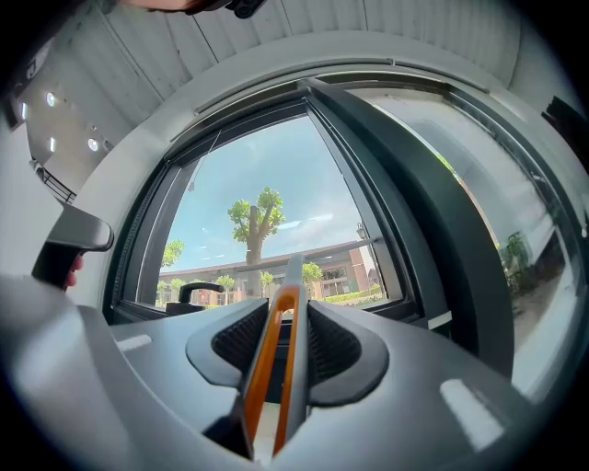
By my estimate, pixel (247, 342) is 73 millimetres from the camera.
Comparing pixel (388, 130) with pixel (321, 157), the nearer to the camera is pixel (388, 130).
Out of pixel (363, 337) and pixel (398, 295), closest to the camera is pixel (363, 337).
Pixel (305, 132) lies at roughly 442 millimetres from the camera.
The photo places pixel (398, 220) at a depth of 150 millimetres.
